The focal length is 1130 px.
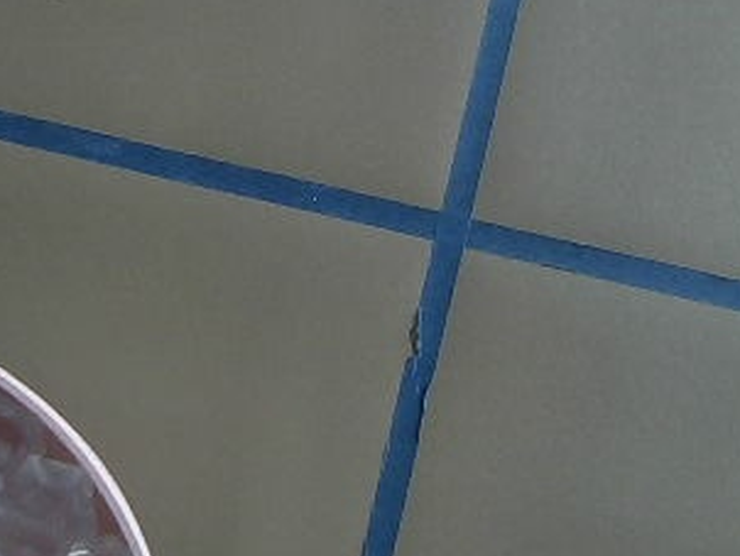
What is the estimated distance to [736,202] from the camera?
15.22 inches

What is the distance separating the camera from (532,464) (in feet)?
1.251

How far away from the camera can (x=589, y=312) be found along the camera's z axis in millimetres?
384

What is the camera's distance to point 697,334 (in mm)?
385

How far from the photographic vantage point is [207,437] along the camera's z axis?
37.8 centimetres

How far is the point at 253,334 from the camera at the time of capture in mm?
380

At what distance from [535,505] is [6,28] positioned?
24.1 cm

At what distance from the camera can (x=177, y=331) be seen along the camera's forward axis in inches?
14.92

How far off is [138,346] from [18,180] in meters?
0.070

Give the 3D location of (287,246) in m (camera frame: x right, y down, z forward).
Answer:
(-0.028, -0.011, 0.381)

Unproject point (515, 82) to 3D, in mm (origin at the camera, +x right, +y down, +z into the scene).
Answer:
(49, -67, 386)

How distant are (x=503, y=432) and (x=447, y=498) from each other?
0.094 ft

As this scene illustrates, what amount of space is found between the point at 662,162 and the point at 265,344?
147mm

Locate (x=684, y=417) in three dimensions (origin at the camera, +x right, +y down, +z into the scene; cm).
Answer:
(10.3, 4.6, 38.3)

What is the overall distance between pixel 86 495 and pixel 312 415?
0.275 ft

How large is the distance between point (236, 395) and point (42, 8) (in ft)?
0.489

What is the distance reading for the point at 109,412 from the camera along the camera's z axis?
37.7 cm

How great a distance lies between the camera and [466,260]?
383 millimetres
